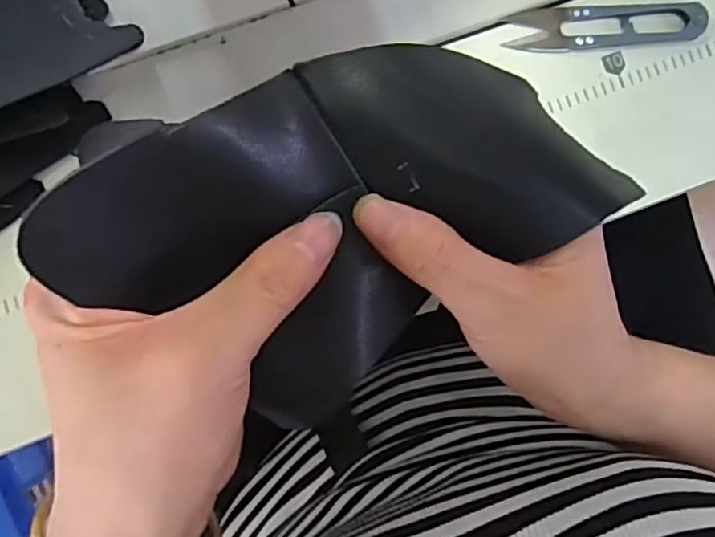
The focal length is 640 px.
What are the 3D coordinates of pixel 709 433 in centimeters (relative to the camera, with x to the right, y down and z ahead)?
(13.6, 6.3, 24.1)

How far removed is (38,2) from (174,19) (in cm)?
5.7

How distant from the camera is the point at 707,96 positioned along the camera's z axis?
11.98 inches

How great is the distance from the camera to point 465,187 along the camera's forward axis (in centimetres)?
21.0

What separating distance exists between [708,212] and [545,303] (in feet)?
3.097

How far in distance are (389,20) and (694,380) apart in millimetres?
215

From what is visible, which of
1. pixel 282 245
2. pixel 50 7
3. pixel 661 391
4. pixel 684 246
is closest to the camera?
pixel 282 245

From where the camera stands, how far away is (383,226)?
0.685ft

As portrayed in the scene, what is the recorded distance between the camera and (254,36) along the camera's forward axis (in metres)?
0.314

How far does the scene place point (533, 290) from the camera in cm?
20.7

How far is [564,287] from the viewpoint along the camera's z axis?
208mm

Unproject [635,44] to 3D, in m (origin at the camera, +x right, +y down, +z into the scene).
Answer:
(0.143, -0.115, 0.305)

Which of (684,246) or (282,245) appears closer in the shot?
(282,245)

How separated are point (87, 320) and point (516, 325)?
0.128 metres

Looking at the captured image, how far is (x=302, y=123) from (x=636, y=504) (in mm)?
157

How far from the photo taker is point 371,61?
0.226 metres

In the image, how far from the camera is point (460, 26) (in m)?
0.311

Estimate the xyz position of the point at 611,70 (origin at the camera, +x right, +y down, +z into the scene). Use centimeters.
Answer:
(13.1, -10.2, 30.8)

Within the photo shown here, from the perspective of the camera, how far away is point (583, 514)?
0.202 m

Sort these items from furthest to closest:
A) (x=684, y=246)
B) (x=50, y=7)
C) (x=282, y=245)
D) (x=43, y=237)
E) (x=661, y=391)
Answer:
(x=684, y=246) → (x=50, y=7) → (x=661, y=391) → (x=282, y=245) → (x=43, y=237)

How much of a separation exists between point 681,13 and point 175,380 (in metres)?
0.290

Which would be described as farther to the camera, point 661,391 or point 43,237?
point 661,391

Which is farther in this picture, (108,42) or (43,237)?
(108,42)
